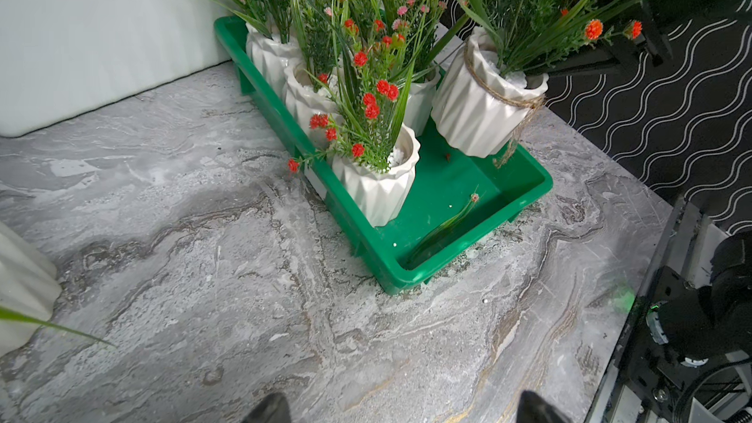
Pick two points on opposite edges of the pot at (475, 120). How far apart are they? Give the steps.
Real span ~ 8.2 cm
Edge pixels: (447, 73), (518, 124)
Span in pixels = sqrt((518 - 447)**2 + (124 - 73)**2) = 87 px
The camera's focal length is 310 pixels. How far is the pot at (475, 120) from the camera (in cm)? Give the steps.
Depth = focal length * real span / span in pixels = 310 * 8.2 / 87 = 29.2 cm
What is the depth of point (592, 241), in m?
0.43
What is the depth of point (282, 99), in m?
0.33
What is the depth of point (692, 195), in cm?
54.4
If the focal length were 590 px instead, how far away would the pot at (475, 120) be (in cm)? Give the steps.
Depth = focal length * real span / span in pixels = 590 * 8.2 / 87 = 55.6 cm
